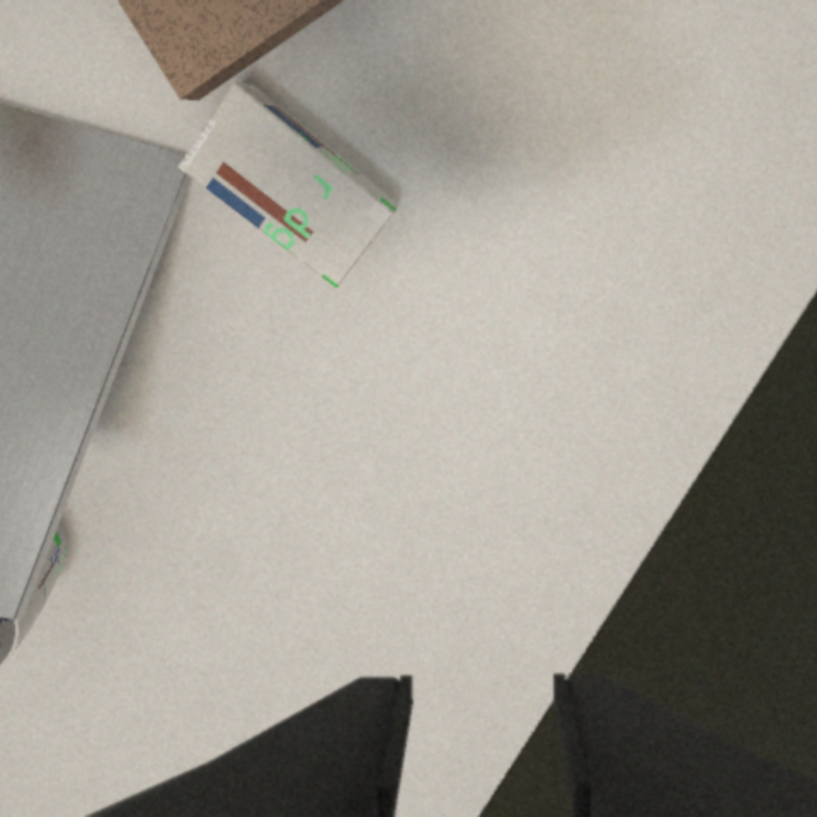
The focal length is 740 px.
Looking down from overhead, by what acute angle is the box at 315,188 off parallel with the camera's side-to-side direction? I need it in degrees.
38 deg.

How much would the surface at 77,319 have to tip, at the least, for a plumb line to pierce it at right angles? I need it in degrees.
39 deg.

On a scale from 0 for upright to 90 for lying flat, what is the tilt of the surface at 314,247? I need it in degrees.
90 deg.

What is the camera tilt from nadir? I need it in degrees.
21 deg.

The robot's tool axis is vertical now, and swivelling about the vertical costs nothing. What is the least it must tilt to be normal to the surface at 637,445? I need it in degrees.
0 deg.

